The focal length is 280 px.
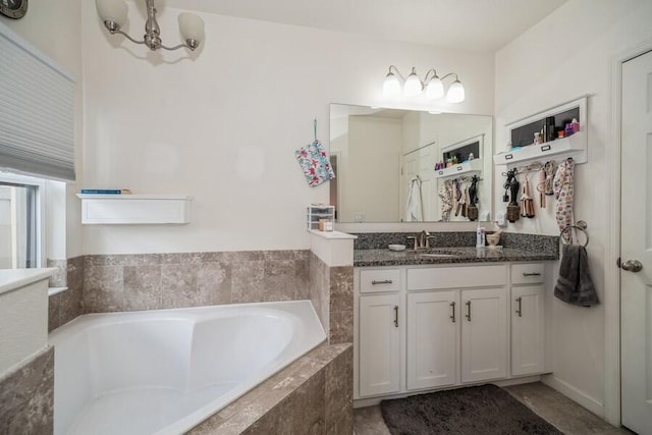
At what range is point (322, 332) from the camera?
1476 mm

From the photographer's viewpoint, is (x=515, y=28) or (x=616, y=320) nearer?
(x=616, y=320)

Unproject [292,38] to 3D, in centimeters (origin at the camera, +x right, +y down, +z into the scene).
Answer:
(-24, -129, 202)

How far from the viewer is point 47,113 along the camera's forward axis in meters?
1.40

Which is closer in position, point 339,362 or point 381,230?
point 339,362

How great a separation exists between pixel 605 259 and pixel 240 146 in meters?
2.32

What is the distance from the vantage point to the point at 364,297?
5.43 ft

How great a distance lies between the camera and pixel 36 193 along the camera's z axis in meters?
1.52

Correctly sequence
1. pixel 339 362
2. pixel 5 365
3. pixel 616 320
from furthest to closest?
pixel 616 320
pixel 339 362
pixel 5 365

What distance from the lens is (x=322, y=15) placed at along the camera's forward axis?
6.31ft

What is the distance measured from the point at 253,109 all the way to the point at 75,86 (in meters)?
1.02

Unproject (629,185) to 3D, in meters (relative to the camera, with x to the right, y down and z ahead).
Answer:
(1.62, -0.17, 1.50)

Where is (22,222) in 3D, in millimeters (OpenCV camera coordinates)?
(-1574, 26, 1458)

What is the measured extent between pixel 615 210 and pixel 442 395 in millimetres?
1449

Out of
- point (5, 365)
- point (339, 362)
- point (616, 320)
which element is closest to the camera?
point (5, 365)

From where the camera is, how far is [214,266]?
74.7 inches

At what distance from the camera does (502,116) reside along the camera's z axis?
2297 millimetres

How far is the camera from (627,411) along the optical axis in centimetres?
150

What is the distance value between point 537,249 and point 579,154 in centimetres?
66

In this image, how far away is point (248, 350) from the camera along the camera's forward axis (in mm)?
1664

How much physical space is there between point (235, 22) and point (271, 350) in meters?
2.14

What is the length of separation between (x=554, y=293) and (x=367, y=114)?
1.74m
